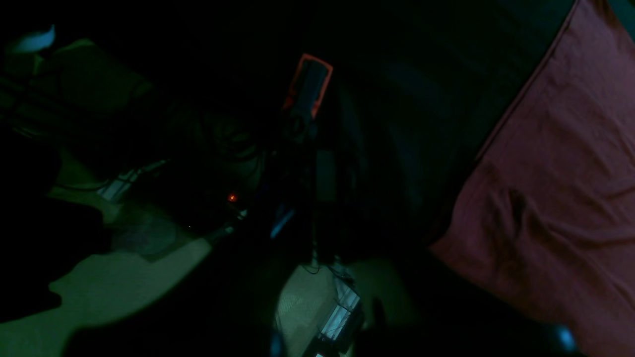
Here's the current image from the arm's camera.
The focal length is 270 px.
Camera-wise, pixel (339, 88) or the shirt located at (556, 189), which is closer?
Answer: pixel (339, 88)
Could you estimate how far pixel (552, 51) is from the camera? Report lengths in cm.
Answer: around 29.5 cm
Could you estimate how far pixel (450, 46) is from the camera? Report lengths in cm.
Answer: around 26.6 cm
Checking: how far is pixel (492, 166) from my camera right now? Report lengths in cm.
Answer: around 26.5 cm
